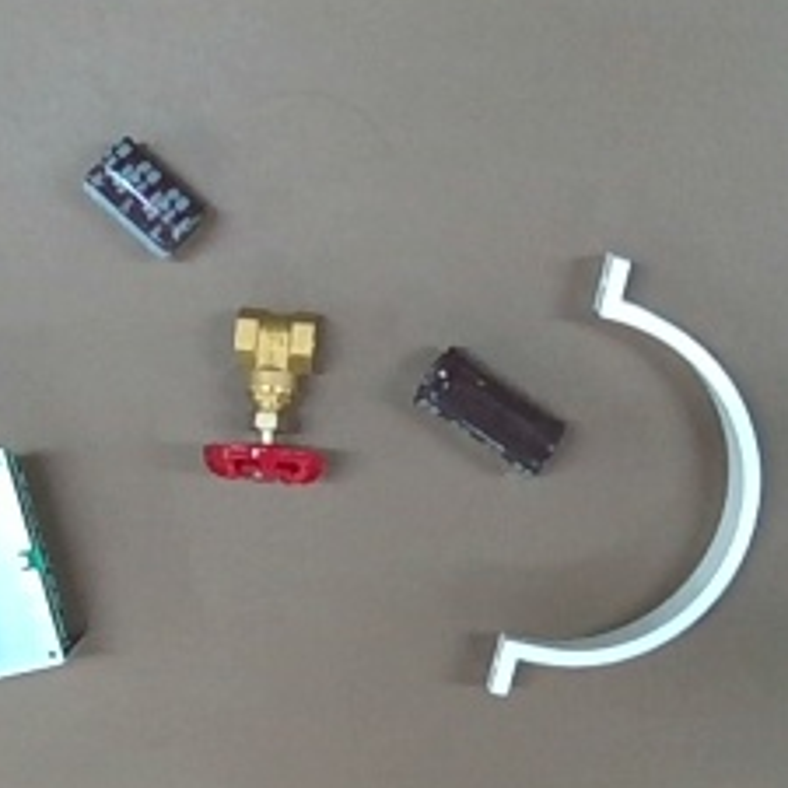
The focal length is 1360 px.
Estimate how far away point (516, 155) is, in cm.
58.5
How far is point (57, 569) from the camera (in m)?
0.626
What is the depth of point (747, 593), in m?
0.616
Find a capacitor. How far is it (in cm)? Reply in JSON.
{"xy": [488, 411], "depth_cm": 58.2}
